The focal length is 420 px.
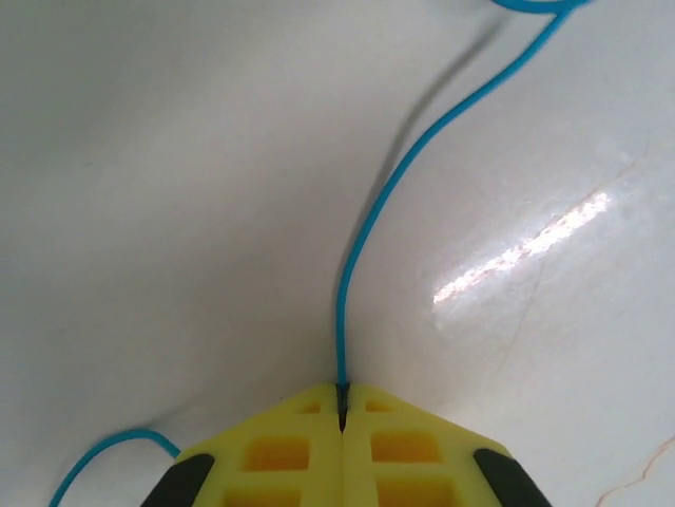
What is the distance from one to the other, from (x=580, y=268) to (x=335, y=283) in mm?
53

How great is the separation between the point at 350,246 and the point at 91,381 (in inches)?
2.53

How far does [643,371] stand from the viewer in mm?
97

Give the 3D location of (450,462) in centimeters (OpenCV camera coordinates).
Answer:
(1.7, 3.1, 6.1)

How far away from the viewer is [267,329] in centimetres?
8.9

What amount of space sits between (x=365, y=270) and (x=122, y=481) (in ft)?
0.251

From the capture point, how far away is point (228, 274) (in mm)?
86

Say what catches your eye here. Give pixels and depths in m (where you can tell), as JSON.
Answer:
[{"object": "blue cable", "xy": [363, 238]}, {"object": "desk", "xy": [158, 190], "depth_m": 0.081}]

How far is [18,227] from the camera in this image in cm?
8.1

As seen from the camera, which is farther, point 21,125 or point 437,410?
point 437,410

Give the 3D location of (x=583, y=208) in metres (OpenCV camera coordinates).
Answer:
(0.051, -0.009, 0.086)

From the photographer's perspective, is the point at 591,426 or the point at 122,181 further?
the point at 591,426

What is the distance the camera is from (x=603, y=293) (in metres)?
0.091

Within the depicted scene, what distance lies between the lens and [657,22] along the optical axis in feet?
0.255

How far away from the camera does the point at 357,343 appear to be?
0.091 metres

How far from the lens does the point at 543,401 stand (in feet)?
0.320

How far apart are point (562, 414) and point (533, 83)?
76 millimetres
